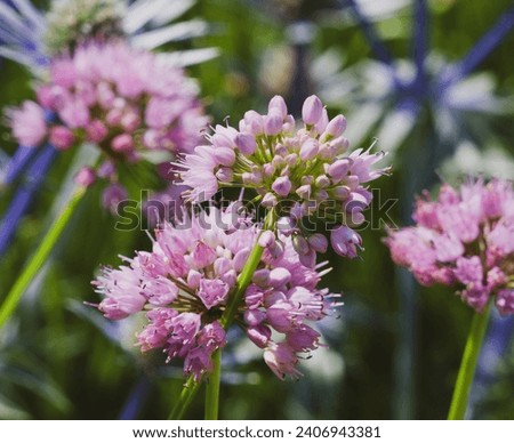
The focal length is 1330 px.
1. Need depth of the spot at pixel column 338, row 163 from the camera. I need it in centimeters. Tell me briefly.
Its depth is about 25.1 centimetres.
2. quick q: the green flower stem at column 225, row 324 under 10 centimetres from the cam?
No
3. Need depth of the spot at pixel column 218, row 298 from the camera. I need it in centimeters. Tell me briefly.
It's roughly 25.5 centimetres from the lens.
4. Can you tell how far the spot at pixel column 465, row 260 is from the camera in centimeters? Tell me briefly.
Around 28.3 centimetres.
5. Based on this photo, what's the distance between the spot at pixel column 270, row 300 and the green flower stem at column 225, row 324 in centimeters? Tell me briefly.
About 1.1 centimetres, straight-line.
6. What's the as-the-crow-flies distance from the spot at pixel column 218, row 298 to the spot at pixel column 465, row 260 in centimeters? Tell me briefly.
~5.9 centimetres
